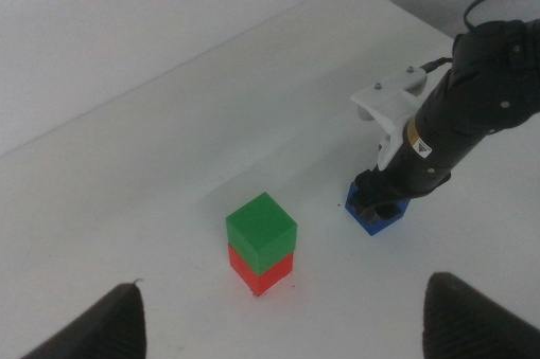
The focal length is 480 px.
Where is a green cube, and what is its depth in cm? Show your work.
Pixel: (261, 227)
Edge pixels: (236, 251), (286, 215)
Span in pixels = √((286 - 236)² + (251 - 215)²) = 62 px
Actual span ≈ 6.4 cm
Distance = focal length · actual span / span in pixels = 480 · 6.4 / 62 = 49.5 cm
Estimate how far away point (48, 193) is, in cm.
61.5
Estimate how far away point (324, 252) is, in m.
0.559
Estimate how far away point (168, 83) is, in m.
0.744
